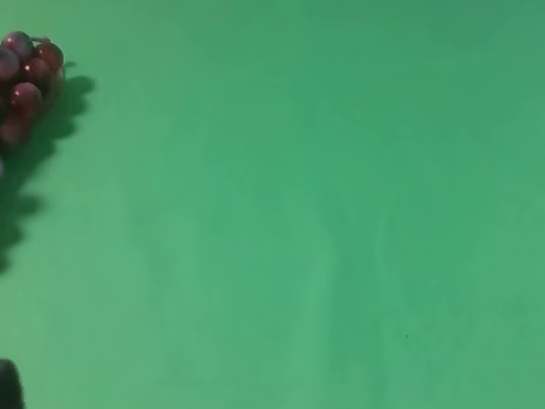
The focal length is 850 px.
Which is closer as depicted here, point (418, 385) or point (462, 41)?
point (418, 385)

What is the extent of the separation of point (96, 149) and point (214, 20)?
14.1 cm

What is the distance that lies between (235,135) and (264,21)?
0.378 feet

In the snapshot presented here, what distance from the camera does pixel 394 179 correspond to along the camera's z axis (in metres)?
0.487

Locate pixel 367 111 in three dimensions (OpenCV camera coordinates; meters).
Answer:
(0.059, -0.058, 0.526)

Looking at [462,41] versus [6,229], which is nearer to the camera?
[6,229]

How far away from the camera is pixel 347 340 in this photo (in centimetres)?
41.6

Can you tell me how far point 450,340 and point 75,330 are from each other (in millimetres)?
184

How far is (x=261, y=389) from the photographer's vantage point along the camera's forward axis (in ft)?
1.317

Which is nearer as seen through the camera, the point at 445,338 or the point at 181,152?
the point at 445,338

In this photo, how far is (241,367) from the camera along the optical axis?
0.410 metres

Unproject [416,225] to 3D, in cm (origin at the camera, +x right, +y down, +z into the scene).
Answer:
(7.9, 1.2, 46.3)

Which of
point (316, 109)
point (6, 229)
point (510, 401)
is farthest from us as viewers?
point (316, 109)

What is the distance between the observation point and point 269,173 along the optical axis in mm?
494

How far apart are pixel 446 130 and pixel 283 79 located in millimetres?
112

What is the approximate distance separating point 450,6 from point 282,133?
174 millimetres

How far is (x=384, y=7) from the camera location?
59.8 cm

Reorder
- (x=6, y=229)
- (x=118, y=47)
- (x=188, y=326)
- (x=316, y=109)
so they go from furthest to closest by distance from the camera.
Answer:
1. (x=118, y=47)
2. (x=316, y=109)
3. (x=6, y=229)
4. (x=188, y=326)

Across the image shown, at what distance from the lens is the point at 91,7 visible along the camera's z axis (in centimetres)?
61.4

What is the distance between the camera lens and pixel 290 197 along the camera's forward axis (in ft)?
1.578

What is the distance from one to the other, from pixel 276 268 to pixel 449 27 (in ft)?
0.774

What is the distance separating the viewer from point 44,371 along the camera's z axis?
0.416 meters

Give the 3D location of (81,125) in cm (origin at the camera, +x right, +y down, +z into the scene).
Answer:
(-11.7, -4.9, 53.0)
